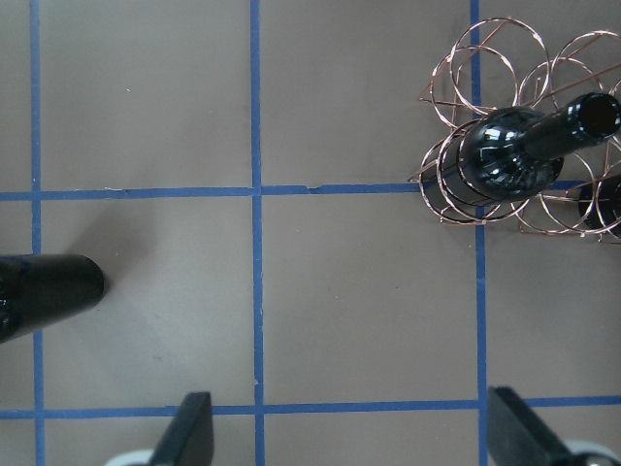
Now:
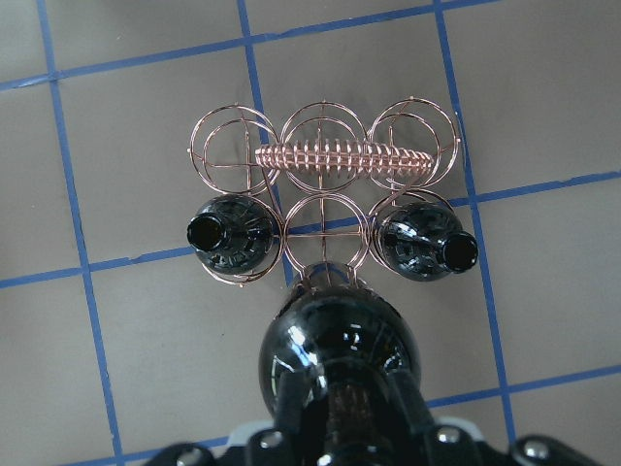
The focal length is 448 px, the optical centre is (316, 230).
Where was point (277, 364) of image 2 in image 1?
moved
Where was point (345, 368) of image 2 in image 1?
moved
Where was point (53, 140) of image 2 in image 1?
[245, 44]
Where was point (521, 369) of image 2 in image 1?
out of view
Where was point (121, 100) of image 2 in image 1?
[327, 13]
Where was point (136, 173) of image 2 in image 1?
[330, 94]
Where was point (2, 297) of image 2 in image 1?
[158, 207]
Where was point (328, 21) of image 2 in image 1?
out of view
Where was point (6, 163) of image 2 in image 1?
[188, 61]
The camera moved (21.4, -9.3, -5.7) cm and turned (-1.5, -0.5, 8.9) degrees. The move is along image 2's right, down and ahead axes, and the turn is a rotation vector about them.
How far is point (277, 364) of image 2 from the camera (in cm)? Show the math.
In image 1: it moved, so can't triangulate
Depth by eye ≈ 18.4 cm
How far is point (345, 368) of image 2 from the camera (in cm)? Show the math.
In image 1: it moved, so can't triangulate
Depth by eye ≈ 15.4 cm
